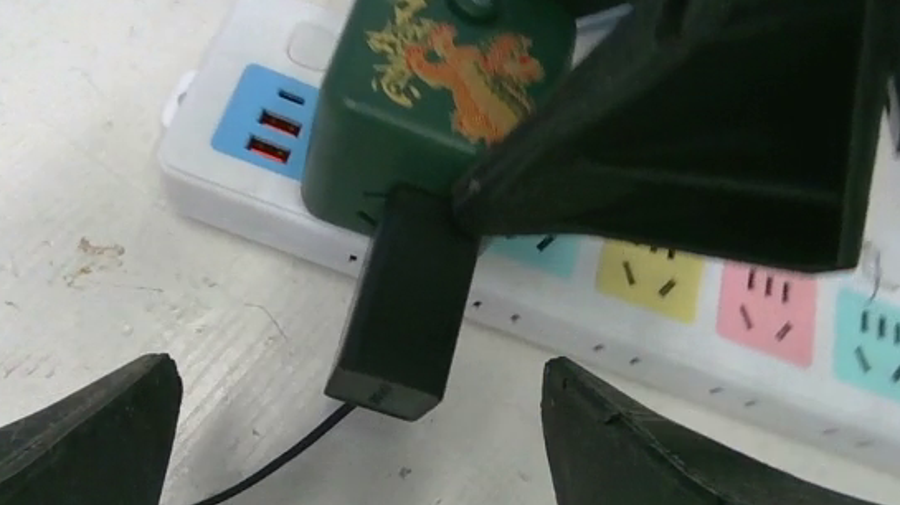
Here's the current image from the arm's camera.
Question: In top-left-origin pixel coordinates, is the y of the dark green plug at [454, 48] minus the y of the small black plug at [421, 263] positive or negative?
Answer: Negative

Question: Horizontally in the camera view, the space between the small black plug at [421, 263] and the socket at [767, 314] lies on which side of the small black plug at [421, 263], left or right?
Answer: Right

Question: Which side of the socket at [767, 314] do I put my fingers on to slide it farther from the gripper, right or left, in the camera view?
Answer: Left

